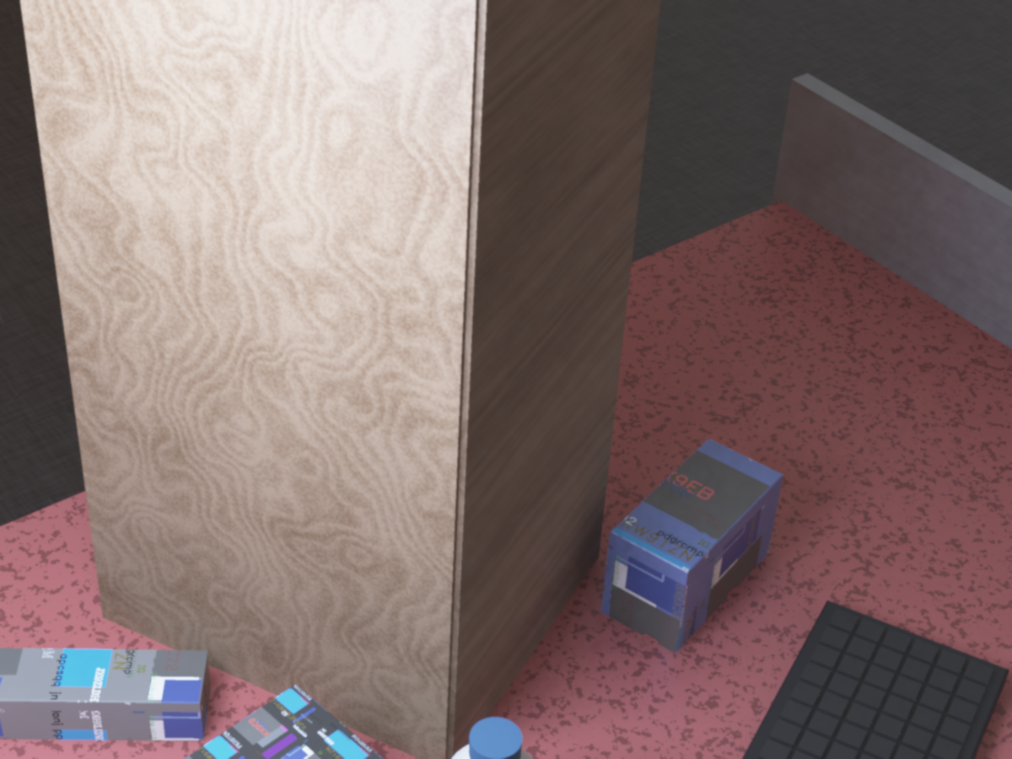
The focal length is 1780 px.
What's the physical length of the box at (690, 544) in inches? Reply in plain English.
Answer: Best guess, 5.9 inches.
